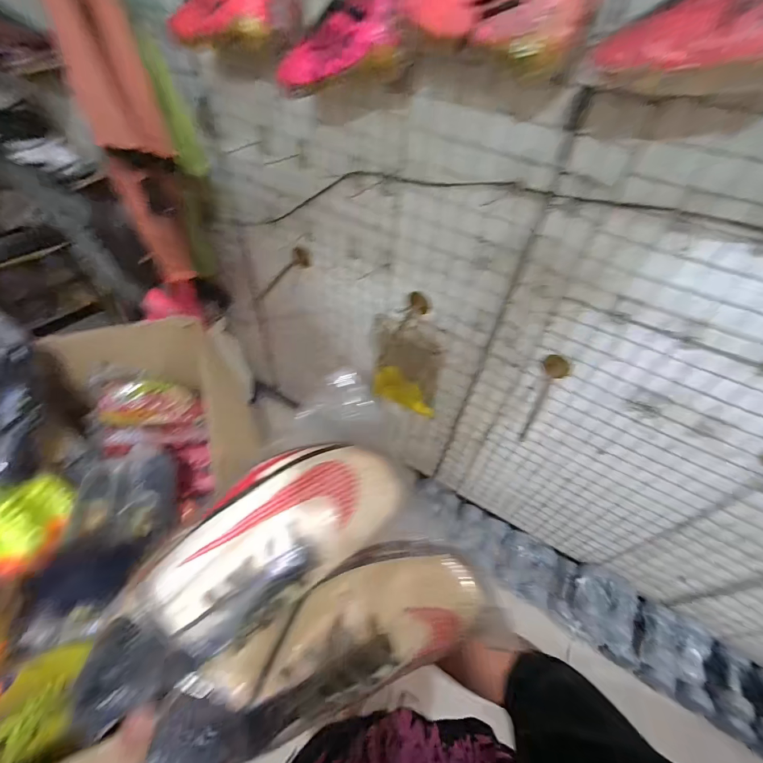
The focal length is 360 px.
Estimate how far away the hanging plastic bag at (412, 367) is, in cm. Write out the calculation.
Opposite edges: (420, 317), (420, 416)
Physical size ≈ 32.3 cm
Size in pixels = 416 − 317 = 99 px
Distance from the camera = focal length × physical size / size in pixels = 360 × 32.3 / 99 = 117.5 cm
